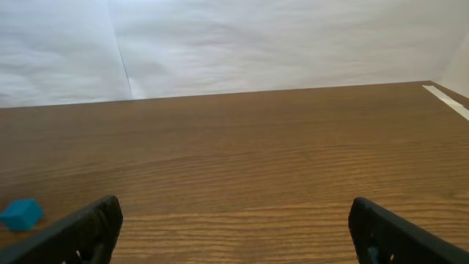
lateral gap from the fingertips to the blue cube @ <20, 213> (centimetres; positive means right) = -26.2
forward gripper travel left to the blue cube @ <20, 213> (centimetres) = 13.2
